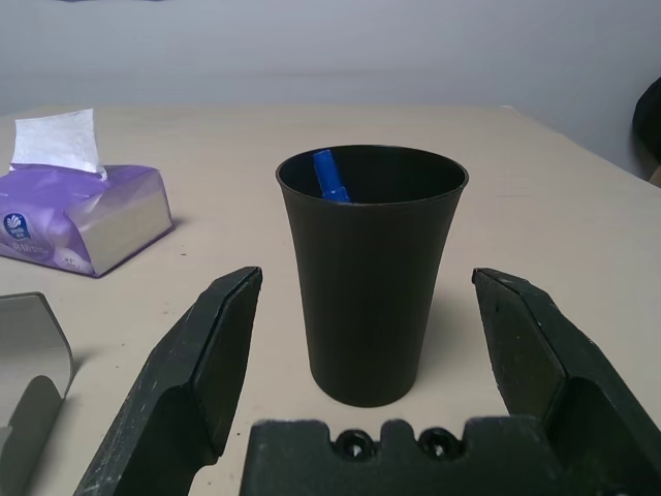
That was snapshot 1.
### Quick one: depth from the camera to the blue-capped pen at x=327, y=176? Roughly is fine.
0.18 m

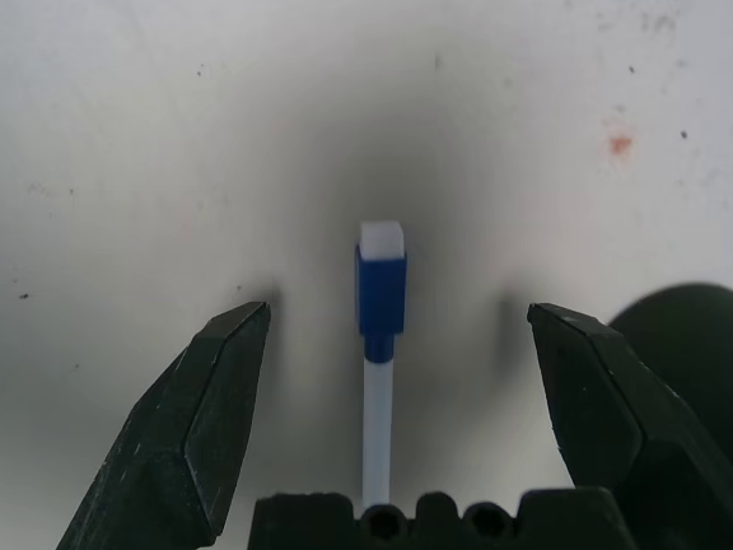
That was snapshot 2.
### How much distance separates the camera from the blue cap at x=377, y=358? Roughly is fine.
0.15 m

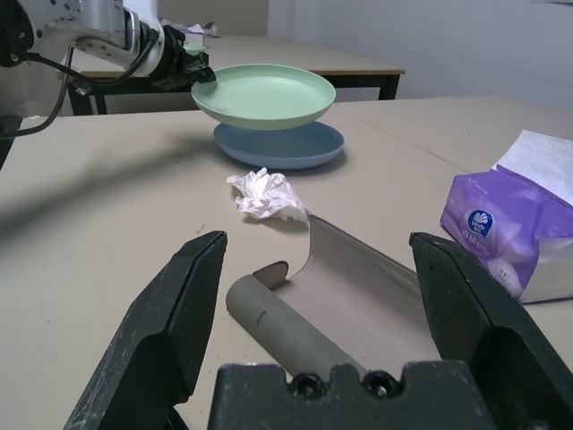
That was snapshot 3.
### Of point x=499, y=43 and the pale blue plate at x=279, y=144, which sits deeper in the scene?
Point x=499, y=43

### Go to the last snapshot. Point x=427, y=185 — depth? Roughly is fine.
0.48 m

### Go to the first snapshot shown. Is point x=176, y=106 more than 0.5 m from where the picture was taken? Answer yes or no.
Yes

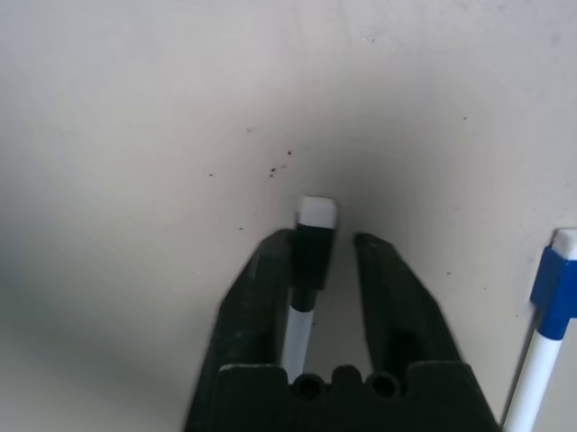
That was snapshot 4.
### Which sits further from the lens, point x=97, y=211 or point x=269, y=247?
Point x=97, y=211

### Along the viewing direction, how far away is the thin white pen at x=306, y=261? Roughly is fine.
0.13 m

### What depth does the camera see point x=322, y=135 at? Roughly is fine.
0.12 m

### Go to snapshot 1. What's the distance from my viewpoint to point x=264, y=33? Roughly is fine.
1.30 m

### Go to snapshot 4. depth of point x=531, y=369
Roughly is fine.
0.15 m

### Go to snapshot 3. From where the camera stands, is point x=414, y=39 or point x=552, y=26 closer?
Point x=552, y=26

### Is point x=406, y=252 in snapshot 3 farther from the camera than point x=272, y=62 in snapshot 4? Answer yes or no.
Yes

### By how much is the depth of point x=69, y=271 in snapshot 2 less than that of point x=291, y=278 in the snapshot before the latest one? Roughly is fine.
0.16 m

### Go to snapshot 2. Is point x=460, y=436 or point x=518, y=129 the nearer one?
Point x=518, y=129

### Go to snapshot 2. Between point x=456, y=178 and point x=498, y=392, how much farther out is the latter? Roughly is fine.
0.04 m

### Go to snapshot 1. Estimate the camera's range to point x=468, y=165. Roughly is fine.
0.59 m

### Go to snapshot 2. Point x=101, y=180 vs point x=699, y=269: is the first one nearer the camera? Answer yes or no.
Yes

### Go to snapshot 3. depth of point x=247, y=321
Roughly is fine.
0.24 m

